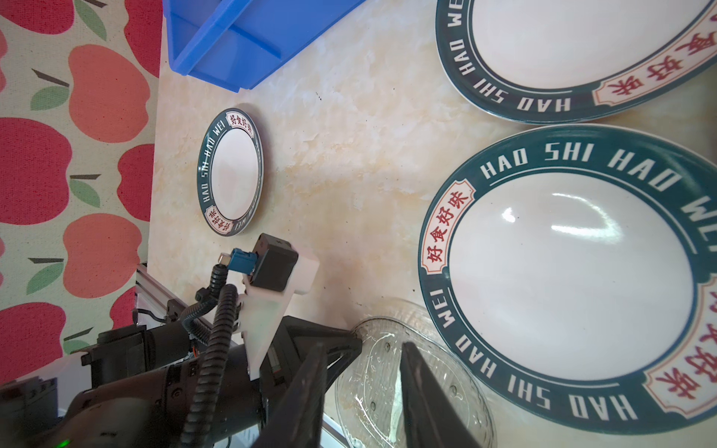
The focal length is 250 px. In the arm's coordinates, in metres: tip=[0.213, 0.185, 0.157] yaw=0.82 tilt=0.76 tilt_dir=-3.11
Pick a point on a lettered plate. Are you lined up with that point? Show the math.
Lettered plate: pixel (568, 243)
Where the gripper would land if lowered vertically: (452, 286)
Gap right in the picture ~ 0.076 m
Gap up in the picture ~ 0.034 m
Picture right, in the arm's axes = (cos(yaw), sin(yaw)) = (cos(0.82), sin(0.82)) = (0.682, 0.731)
Picture up, in the arm's axes = (-sin(yaw), cos(yaw)) = (-0.731, 0.682)
Move = gap right * picture right + gap up * picture up = 0.076 * (0.682, 0.731) + 0.034 * (-0.731, 0.682) = (0.027, 0.079) m
Goal = tip + move = (0.213, 0.185) + (0.027, 0.079) = (0.240, 0.264) m
Length of the move = sqrt(0.027**2 + 0.079**2) = 0.083 m
Lined up (within 0.02 m)? 0.083 >= 0.02, so no
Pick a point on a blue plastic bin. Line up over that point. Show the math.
Blue plastic bin: pixel (230, 39)
Where the gripper would land if lowered vertically: (452, 286)
Gap right in the picture ~ -0.216 m
Gap up in the picture ~ 0.240 m
Picture right, in the arm's axes = (cos(yaw), sin(yaw)) = (cos(0.82), sin(0.82)) = (0.682, 0.731)
Picture up, in the arm's axes = (-sin(yaw), cos(yaw)) = (-0.731, 0.682)
Move = gap right * picture right + gap up * picture up = -0.216 * (0.682, 0.731) + 0.240 * (-0.731, 0.682) = (-0.323, 0.006) m
Goal = tip + move = (0.213, 0.185) + (-0.323, 0.006) = (-0.110, 0.191) m
Length of the move = sqrt((-0.323)**2 + 0.006**2) = 0.323 m
Lined up before moving (within 0.02 m)? 0.323 >= 0.02, so no
